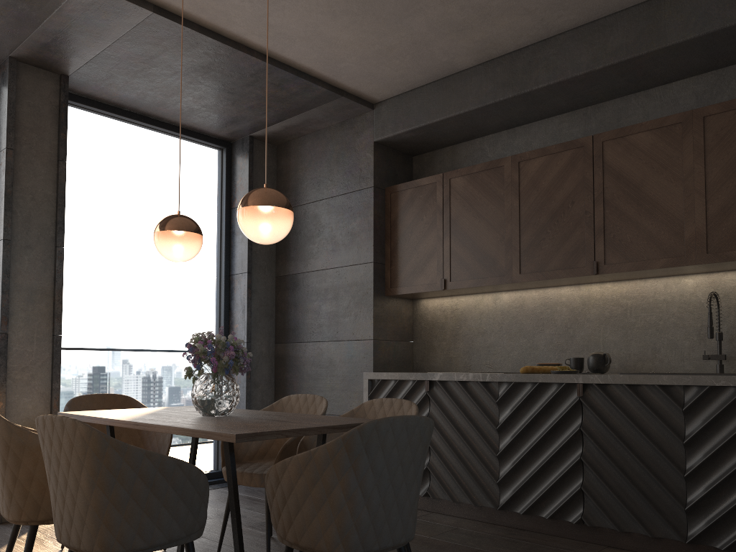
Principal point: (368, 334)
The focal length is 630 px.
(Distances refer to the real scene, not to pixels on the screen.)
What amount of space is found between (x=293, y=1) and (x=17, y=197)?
2.20 metres

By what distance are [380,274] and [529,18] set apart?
6.70ft

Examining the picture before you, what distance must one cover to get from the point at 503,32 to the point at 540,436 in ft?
8.15

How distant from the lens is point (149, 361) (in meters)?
5.09

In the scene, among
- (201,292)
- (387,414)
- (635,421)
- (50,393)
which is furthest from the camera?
(201,292)

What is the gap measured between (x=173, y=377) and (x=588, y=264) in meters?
3.35

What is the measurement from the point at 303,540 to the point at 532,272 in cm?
267

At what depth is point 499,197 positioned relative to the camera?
4.34 meters

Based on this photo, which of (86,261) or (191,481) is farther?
(86,261)

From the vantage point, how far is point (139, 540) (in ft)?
6.69

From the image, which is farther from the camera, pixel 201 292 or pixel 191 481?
pixel 201 292

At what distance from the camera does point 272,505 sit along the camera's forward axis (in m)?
2.16

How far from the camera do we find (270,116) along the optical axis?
5104 mm

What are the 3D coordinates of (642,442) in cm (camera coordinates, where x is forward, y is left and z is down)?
(342, -148, 58)

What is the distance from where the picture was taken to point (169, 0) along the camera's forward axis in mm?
3581

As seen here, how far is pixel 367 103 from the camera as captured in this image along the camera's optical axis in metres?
4.93

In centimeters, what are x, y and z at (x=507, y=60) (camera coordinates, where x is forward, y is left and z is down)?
(417, -91, -180)

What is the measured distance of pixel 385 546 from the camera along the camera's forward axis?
6.78ft

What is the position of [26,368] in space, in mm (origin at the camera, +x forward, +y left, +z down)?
(4169, 2240, 224)

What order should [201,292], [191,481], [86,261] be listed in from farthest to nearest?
[201,292] → [86,261] → [191,481]

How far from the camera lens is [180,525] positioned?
2133mm

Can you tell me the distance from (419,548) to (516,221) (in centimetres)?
218

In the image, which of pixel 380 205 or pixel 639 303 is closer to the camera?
pixel 639 303
